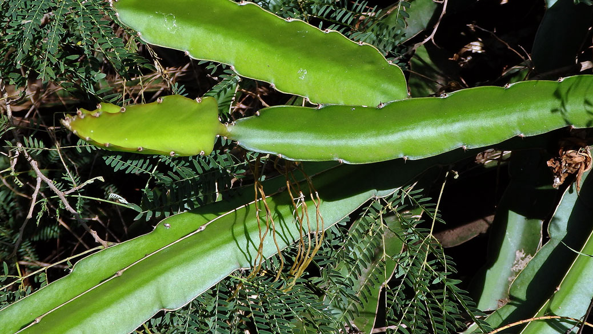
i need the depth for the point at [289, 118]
Approx. 51.4 cm.
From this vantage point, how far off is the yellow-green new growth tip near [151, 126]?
Approx. 46.4 cm.
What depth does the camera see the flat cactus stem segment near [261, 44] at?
Approx. 52.4 cm.
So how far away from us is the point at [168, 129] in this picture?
Approx. 47.1 cm.
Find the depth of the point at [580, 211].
Approx. 58.5 cm.
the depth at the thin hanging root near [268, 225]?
Approx. 55.4 cm.
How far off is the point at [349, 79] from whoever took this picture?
Approx. 53.7 cm.
